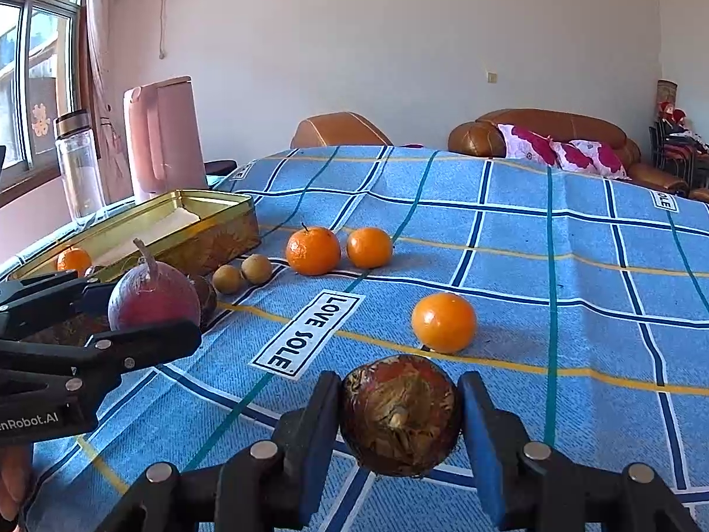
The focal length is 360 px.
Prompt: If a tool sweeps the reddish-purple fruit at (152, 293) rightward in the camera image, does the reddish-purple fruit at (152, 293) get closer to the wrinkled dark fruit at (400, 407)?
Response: yes

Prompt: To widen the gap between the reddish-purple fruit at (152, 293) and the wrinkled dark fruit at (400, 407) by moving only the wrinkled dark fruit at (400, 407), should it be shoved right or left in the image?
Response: right

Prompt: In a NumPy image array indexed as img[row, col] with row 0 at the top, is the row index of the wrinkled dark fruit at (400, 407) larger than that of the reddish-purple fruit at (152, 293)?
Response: yes

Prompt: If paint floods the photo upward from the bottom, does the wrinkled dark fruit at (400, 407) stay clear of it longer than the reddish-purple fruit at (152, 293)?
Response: no

